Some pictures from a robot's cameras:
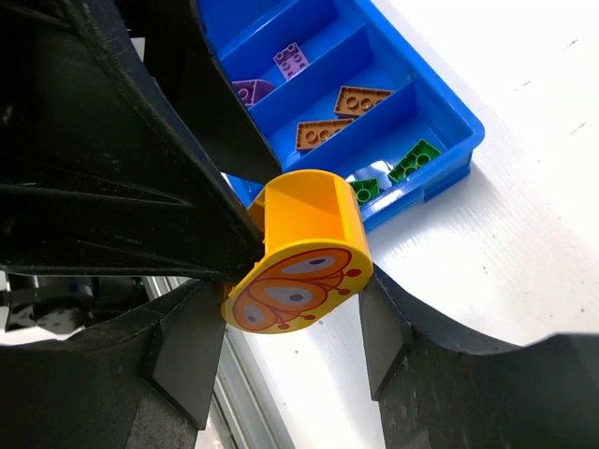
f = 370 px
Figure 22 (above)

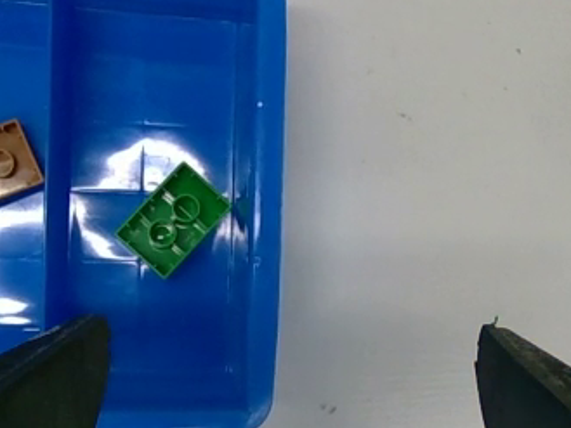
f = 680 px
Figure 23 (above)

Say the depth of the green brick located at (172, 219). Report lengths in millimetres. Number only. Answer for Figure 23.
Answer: 327
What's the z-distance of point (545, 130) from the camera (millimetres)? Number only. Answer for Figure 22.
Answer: 337
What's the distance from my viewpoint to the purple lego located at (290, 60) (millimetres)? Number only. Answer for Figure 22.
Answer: 423
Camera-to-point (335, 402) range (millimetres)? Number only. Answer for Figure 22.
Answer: 343
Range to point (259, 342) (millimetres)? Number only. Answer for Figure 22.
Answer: 382
